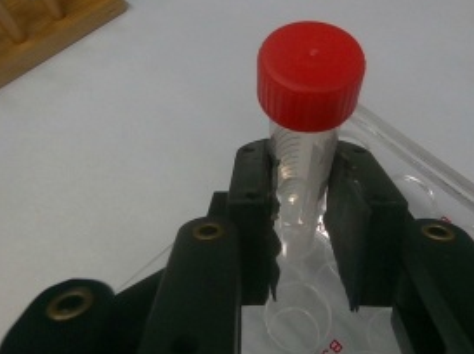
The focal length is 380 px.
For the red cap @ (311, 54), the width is 0.6 inches.
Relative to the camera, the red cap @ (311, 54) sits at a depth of 2.3 inches.
